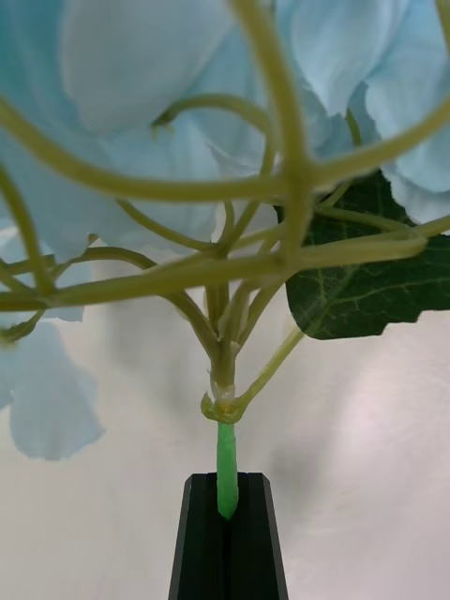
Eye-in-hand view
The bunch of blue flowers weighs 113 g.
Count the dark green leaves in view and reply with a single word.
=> One
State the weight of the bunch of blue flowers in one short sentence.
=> The bunch of blue flowers weighs 113 g.
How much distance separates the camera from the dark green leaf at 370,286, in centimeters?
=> 9.9 cm.
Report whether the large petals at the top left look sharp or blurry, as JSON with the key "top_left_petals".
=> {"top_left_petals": "blurry"}
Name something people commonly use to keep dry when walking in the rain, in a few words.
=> An umbrella or a raincoat
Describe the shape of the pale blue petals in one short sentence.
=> The petals are broad and rounded with slightly wavy edges.
